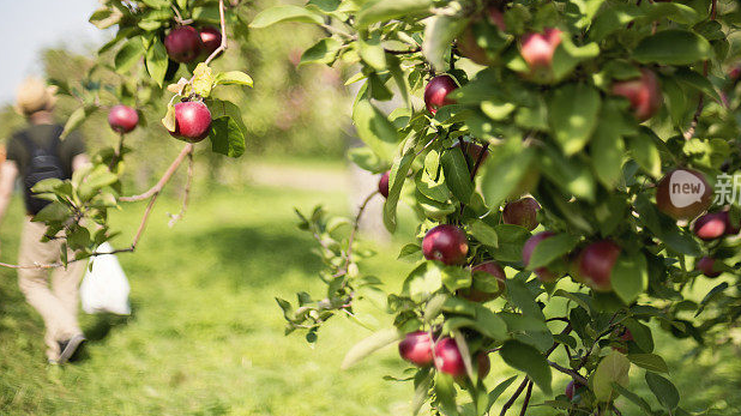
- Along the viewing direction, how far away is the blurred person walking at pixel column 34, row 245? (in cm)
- ~475.6 centimetres.
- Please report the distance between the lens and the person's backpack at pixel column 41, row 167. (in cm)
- ~469.2 centimetres.
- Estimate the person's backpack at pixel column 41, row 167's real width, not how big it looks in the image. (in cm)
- ~25.1 centimetres.
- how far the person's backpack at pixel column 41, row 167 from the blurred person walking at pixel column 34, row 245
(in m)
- ~0.487 metres.
